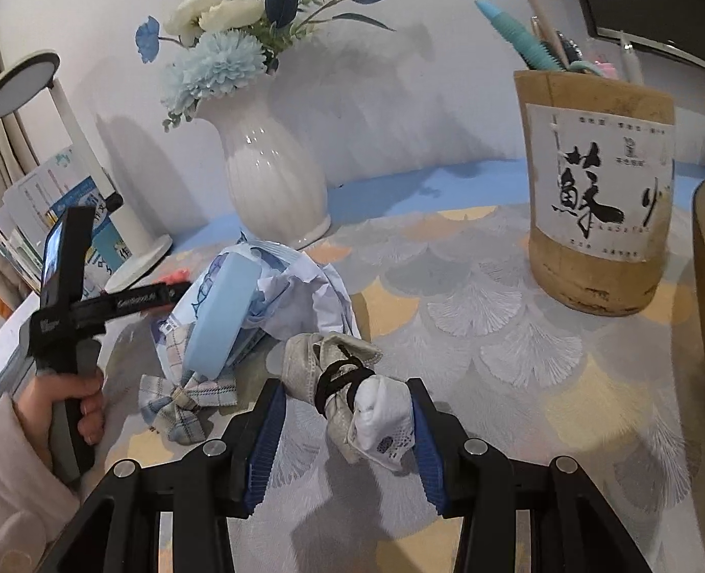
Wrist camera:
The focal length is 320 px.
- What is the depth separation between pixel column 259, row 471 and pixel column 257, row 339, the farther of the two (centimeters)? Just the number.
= 13.2
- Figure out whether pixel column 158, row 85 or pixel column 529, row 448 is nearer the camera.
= pixel column 529, row 448
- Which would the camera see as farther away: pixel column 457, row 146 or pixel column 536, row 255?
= pixel column 457, row 146
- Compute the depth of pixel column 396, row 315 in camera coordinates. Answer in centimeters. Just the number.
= 19.1
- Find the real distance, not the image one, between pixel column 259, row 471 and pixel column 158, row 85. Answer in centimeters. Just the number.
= 53.4
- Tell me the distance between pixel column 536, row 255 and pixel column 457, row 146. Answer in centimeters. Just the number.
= 24.7
